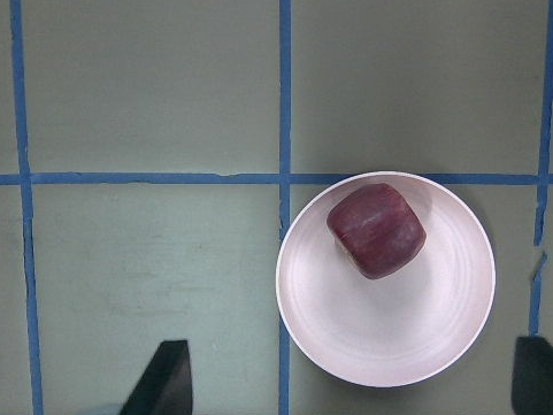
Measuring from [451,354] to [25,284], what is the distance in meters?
0.401

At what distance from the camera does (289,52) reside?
0.485 metres

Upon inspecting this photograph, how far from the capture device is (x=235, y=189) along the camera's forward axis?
19.68 inches

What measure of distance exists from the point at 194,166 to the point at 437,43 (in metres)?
0.245

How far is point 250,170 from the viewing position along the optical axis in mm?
498

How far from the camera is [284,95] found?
0.489 meters

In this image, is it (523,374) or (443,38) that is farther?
(443,38)

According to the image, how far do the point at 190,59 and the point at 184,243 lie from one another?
16.7 cm

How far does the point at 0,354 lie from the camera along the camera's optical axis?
52.7 cm

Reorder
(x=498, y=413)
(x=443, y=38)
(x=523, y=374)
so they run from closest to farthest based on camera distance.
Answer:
1. (x=523, y=374)
2. (x=443, y=38)
3. (x=498, y=413)

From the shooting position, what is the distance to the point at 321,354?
495 millimetres

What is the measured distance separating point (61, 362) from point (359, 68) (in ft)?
1.292

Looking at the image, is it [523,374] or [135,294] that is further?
[135,294]

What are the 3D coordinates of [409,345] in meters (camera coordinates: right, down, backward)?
(0.126, 0.131, -0.499)

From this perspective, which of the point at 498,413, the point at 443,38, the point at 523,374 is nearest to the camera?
the point at 523,374

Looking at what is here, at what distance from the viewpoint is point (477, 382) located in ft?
1.656

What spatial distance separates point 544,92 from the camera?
0.476 m

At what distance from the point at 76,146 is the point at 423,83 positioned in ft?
1.049

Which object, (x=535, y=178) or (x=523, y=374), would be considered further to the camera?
(x=535, y=178)

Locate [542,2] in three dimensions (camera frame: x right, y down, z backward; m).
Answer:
(0.236, -0.182, -0.468)

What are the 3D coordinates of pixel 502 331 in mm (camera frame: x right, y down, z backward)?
(216, 119, -499)

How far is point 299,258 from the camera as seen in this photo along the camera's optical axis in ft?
1.618

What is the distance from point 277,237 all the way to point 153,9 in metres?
0.230
